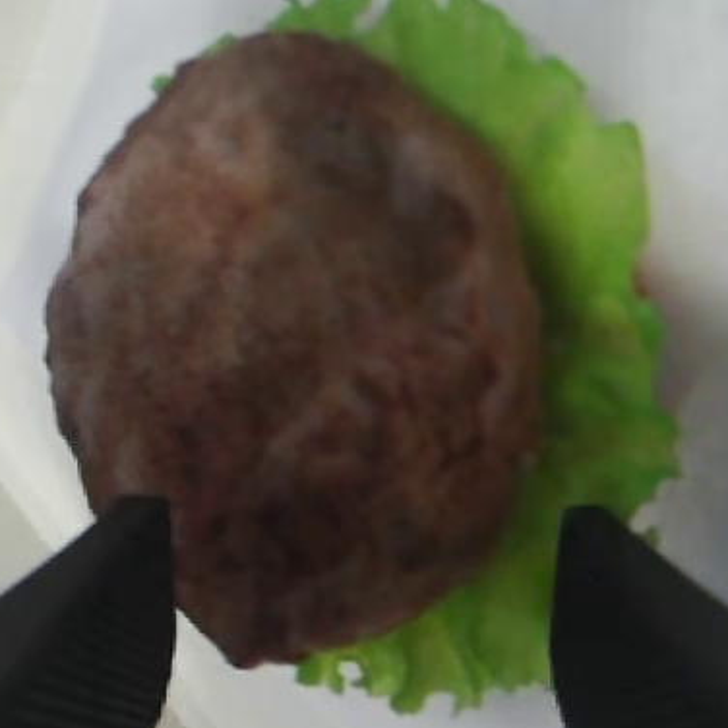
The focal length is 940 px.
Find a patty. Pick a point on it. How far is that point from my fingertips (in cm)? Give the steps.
Where the fingertips would meet: pixel (373, 550), depth ≈ 12.2 cm
Patty: pixel (291, 316), depth ≈ 13.2 cm
Forward = object depth - fingertip depth = 13.2 - 12.2 = 1.0 cm
Right of the fingertips ≈ -1.2 cm
Down from the fingertips ≈ -3.1 cm
Total distance = √(forward² + right² + down²) = √(1.0² + (-1.2)² + (-3.1)²) = 3.5 cm
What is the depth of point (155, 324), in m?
0.148
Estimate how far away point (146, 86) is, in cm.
19.8
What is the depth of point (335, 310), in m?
0.128
